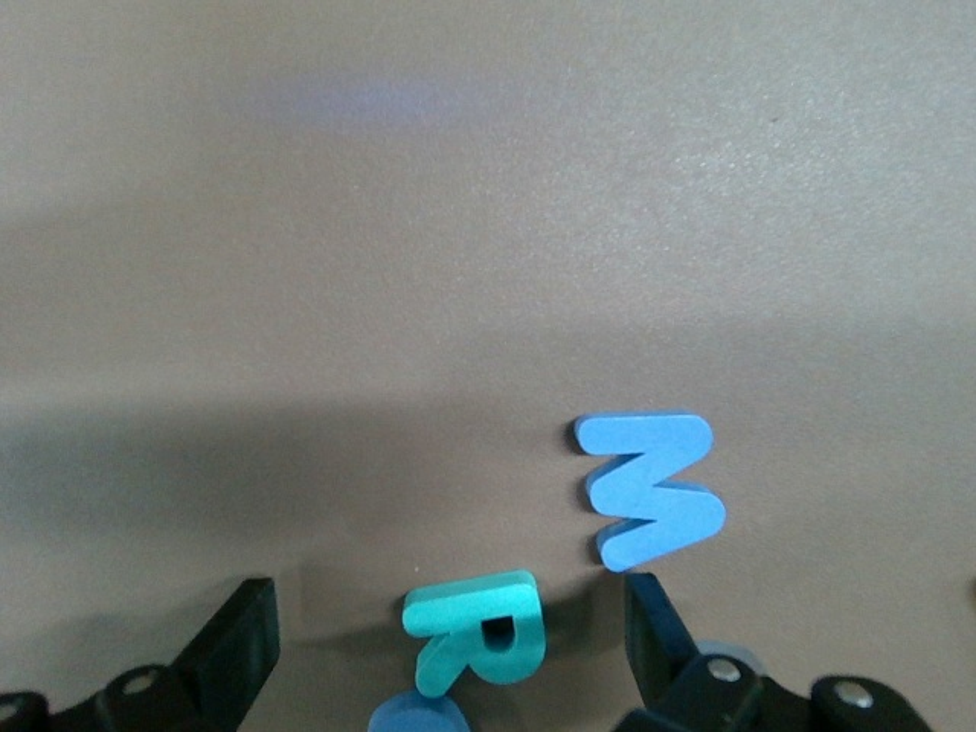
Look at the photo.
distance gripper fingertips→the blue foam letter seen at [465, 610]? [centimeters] 2.1
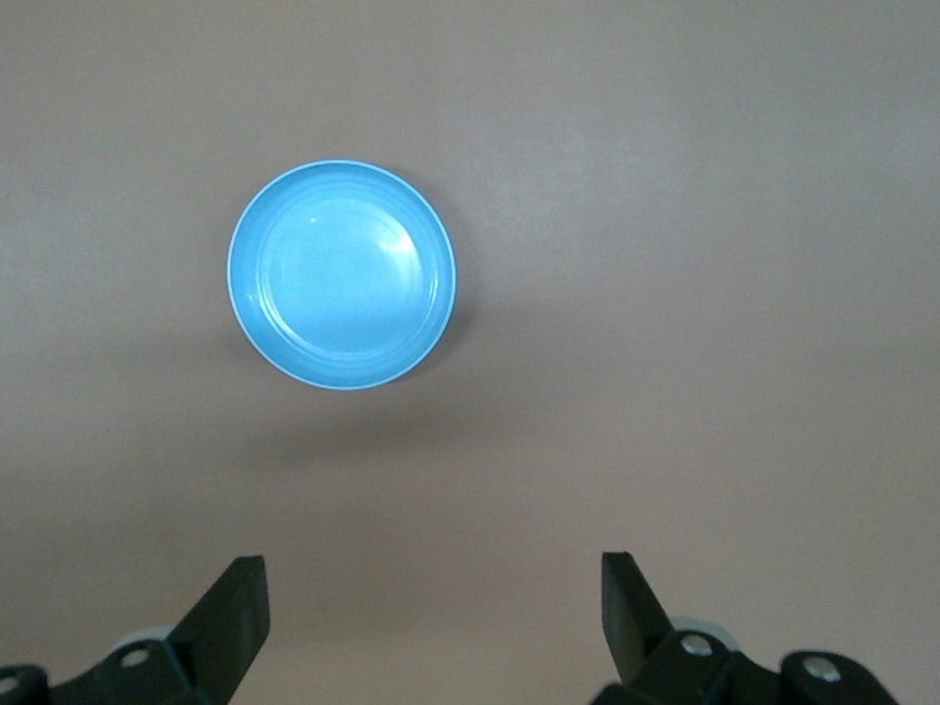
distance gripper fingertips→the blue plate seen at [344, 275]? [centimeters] 38.3
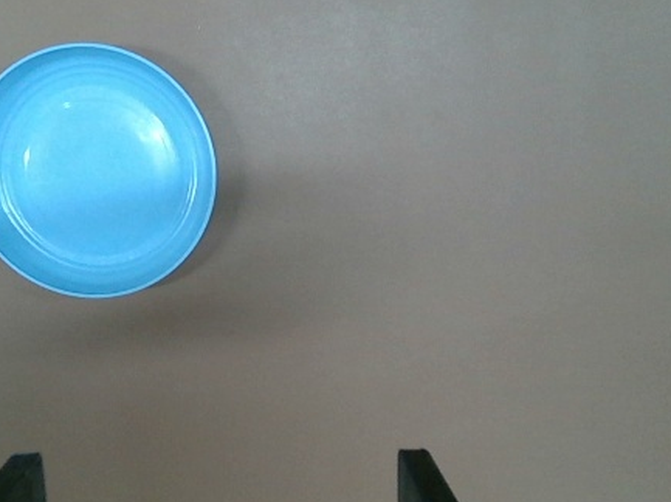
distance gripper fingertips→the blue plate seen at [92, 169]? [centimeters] 36.2
